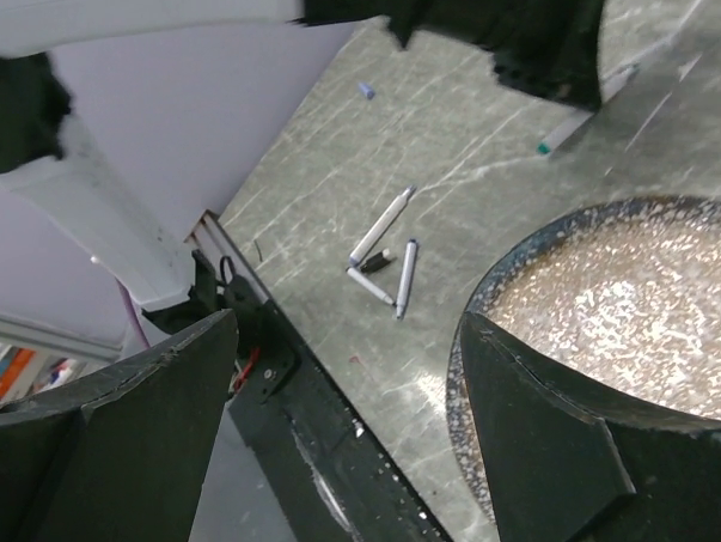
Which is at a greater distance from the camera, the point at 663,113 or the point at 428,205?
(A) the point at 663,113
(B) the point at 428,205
(B) the point at 428,205
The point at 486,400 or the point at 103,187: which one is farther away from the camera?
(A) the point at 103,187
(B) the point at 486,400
(A) the point at 103,187
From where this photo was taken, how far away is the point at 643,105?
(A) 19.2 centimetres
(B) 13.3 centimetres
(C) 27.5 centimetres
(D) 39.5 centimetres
(D) 39.5 centimetres
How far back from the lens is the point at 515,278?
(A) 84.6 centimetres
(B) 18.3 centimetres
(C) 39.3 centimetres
(C) 39.3 centimetres
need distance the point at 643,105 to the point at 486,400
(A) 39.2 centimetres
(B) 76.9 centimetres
(A) 39.2 centimetres
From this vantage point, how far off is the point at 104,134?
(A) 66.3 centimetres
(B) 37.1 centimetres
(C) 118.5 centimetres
(A) 66.3 centimetres
